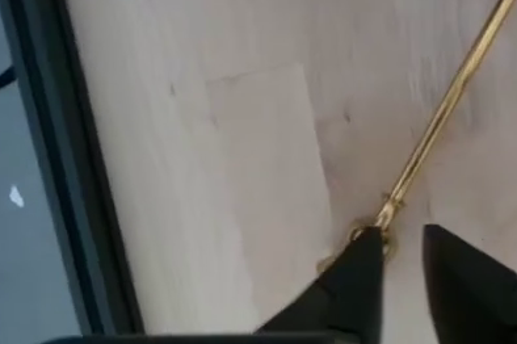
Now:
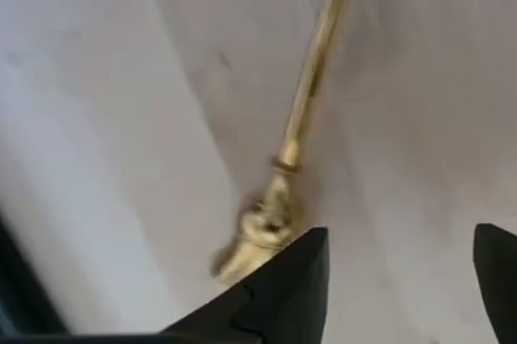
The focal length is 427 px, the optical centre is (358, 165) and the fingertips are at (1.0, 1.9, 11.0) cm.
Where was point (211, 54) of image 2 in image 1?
[338, 110]
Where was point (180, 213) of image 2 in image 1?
[283, 231]
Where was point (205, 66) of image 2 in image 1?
[329, 118]
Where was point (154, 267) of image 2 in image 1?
[245, 276]
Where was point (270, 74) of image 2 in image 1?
[386, 132]
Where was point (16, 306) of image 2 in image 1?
[118, 302]
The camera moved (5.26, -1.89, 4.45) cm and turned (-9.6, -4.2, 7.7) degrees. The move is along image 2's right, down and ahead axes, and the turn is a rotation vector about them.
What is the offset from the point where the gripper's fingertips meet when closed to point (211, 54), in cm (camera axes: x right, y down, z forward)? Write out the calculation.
In image 1: (338, 110)
Lens distortion: small
With the camera's turn undone = (338, 110) rotated by (9.6, 4.2, -7.7) degrees = (357, 36)
Parallax in x = 357 - 211 = 146 px
Pixels from centre = 357 - 358 = -1 px
Depth = (focal length × move right - pixels from centre × move ahead) / parallax = (427 × 5.26 - (-1) × 4.45) / 146 = (2246.02 - (-4.45)) / 146 = 2250.47 / 146 = 15.4 cm
Right of the camera = (x - centre x) × depth / focal length = (211 - 358) × 15.4 / 427 = -5.3 cm
Down from the camera = (y - centre y) × depth / focal length = (54 - 165) × 15.4 / 427 = -4.0 cm
From the fingertips = (right, down, depth) - fingertips = (-5.3, -4.0, 15.4) - (1.0, 1.9, 11.0) = (-6.3, -5.9, 4.4) cm
Would the fingertips close on that exact spot? no
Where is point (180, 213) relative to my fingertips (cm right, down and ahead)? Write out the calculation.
In image 1: (283, 231)
Lens distortion: small
With the camera's turn undone = (283, 231) rotated by (9.6, 4.2, -7.7) degrees = (320, 166)
Parallax in x = 320 - 180 = 140 px
Pixels from centre = 320 - 358 = -38 px
Depth = (focal length × move right - pixels from centre × move ahead) / parallax = (427 × 5.26 - (-38) × 4.45) / 140 = (2246.02 - (-169.1)) / 140 = 2415.12 / 140 = 17.3 cm
Right of the camera = (x - centre x) × depth / focal length = (180 - 358) × 17.3 / 427 = -7.2 cm
Down from the camera = (y - centre y) × depth / focal length = (213 - 165) × 17.3 / 427 = 1.9 cm
From the fingertips = (right, down, depth) - fingertips = (-7.2, 1.9, 17.3) - (1.0, 1.9, 11.0) = (-8.2, 0.0, 6.3) cm
Would the fingertips close on that exact spot? no
